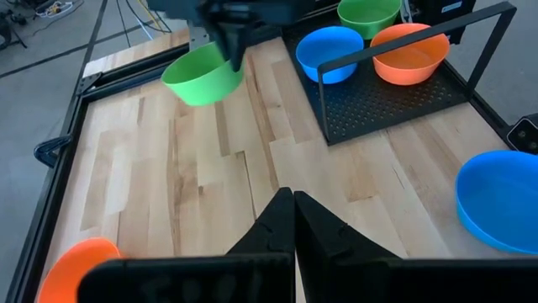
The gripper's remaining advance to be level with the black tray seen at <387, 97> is 36.7cm.
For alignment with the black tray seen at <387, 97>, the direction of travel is right.
